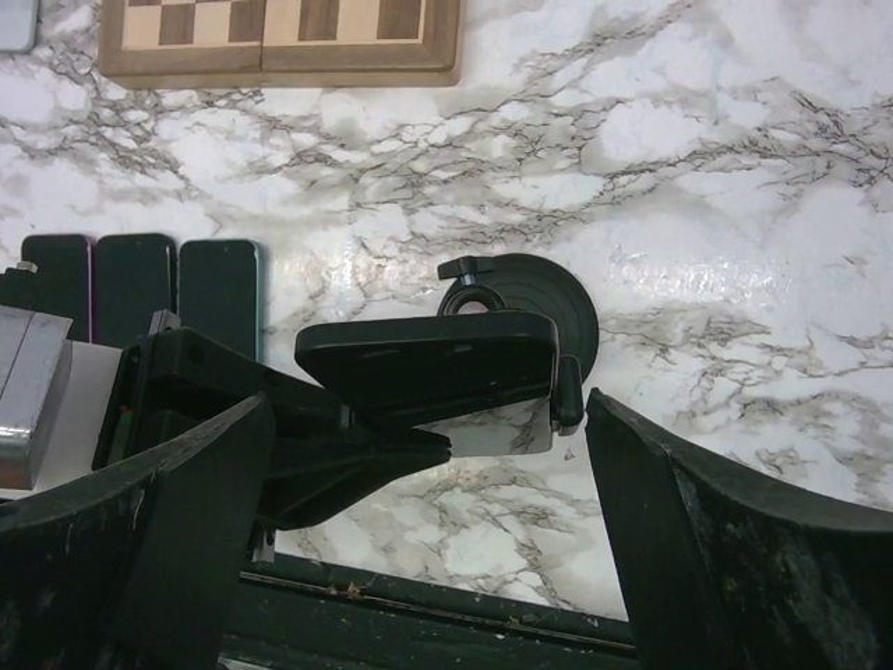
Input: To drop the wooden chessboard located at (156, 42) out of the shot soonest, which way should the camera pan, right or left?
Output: right
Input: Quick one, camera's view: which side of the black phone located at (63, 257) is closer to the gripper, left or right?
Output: right
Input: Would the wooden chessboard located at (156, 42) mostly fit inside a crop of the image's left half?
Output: yes
